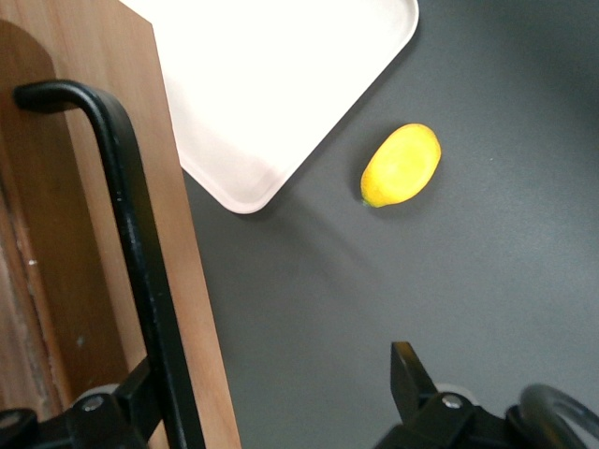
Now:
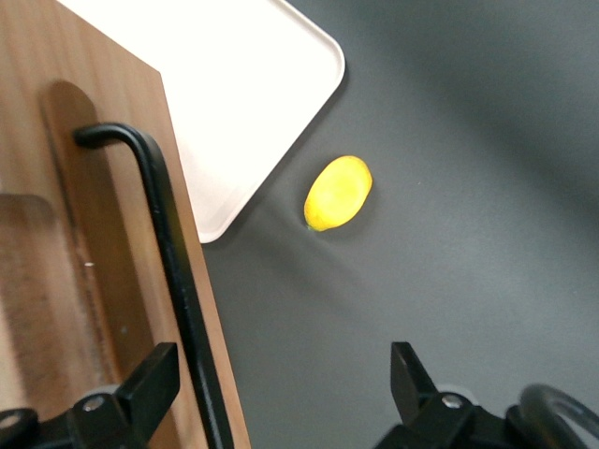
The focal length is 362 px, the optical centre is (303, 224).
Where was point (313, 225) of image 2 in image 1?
[370, 200]
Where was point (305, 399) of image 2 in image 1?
[344, 385]
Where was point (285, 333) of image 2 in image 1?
[328, 315]
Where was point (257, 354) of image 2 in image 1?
[296, 336]
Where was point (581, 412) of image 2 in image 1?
on the gripper
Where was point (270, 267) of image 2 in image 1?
[316, 244]
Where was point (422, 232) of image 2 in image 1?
[489, 214]
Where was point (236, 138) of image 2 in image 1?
[286, 99]
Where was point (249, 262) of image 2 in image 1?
[293, 237]
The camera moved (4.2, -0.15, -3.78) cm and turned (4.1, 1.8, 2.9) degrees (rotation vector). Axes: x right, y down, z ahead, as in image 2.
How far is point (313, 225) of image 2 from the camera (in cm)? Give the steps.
Same point in image 1: (370, 200)
Lens distortion: small
Corrected for the turn = (370, 200) rotated by (-4.1, -1.8, -2.9) degrees = (358, 223)
Disparity in x = 358 - 313 = 45 px
Pixels from centre = 358 - 303 = 55 px
Depth = (focal length × move right - pixels from centre × move ahead) / disparity = (362 × 4.2 - 55 × (-3.78)) / 45 = (1520.4 - (-207.9)) / 45 = 1728.3 / 45 = 38.4 cm
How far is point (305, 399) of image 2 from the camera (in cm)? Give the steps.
Same point in image 1: (344, 385)
Lens distortion: small
Corrected for the turn = (344, 385) rotated by (-4.1, -1.8, -2.9) degrees = (343, 414)
Disparity in x = 343 - 305 = 38 px
Pixels from centre = 343 - 303 = 40 px
Depth = (focal length × move right - pixels from centre × move ahead) / disparity = (362 × 4.2 - 40 × (-3.78)) / 38 = (1520.4 - (-151.2)) / 38 = 1671.6 / 38 = 44.0 cm
